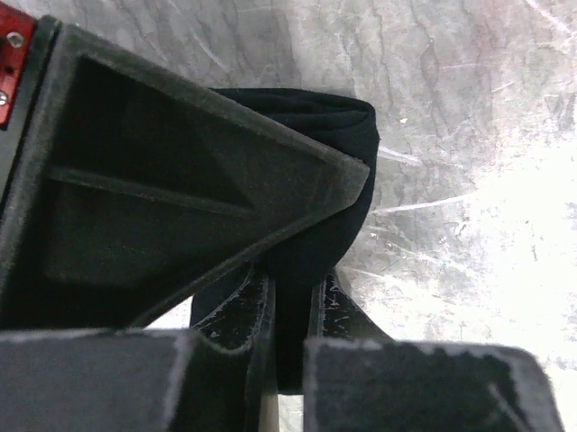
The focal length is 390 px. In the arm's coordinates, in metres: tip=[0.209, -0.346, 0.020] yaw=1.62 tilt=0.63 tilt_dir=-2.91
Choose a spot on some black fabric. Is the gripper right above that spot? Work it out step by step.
Black fabric: pixel (333, 119)
Spot straight below the gripper: (308, 254)
Error right in the picture ≈ 0.011 m
Error up in the picture ≈ 0.055 m
Picture right, in the arm's axes = (cos(yaw), sin(yaw)) = (cos(1.62), sin(1.62)) = (-0.049, 0.999)
Picture up, in the arm's axes = (-sin(yaw), cos(yaw)) = (-0.999, -0.049)
Move = error right · picture right + error up · picture up = 0.011 · (-0.049, 0.999) + 0.055 · (-0.999, -0.049) = (-0.055, 0.008) m
New position = tip + move = (0.209, -0.346) + (-0.055, 0.008) = (0.154, -0.338) m
Length of the move = √((-0.055)² + 0.008²) = 0.056 m
Lined up (within 0.02 m)? 0.056 ≥ 0.02, so no
